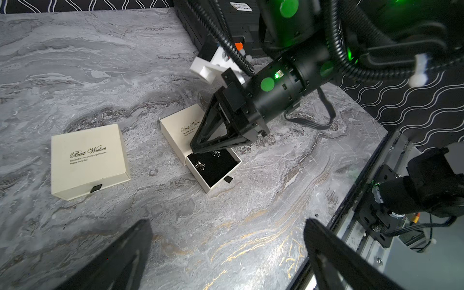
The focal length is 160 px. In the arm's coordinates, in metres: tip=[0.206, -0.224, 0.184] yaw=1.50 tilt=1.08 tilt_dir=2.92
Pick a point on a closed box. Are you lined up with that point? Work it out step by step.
Closed box: pixel (86, 161)
Spot straight below the gripper: (195, 243)
Error right in the picture ~ -0.158 m
Error up in the picture ~ 0.086 m
Picture right, in the arm's axes = (cos(yaw), sin(yaw)) = (cos(1.50), sin(1.50)) = (0.071, 0.997)
Picture up, in the arm's axes = (-sin(yaw), cos(yaw)) = (-0.997, 0.071)
Move = error right * picture right + error up * picture up = -0.158 * (0.071, 0.997) + 0.086 * (-0.997, 0.071) = (-0.097, -0.151) m
New position = tip + move = (0.206, -0.224) + (-0.097, -0.151) = (0.109, -0.375) m
Distance to move = sqrt((-0.097)**2 + (-0.151)**2) = 0.179 m
Lined up (within 0.02 m)? 0.179 >= 0.02, so no
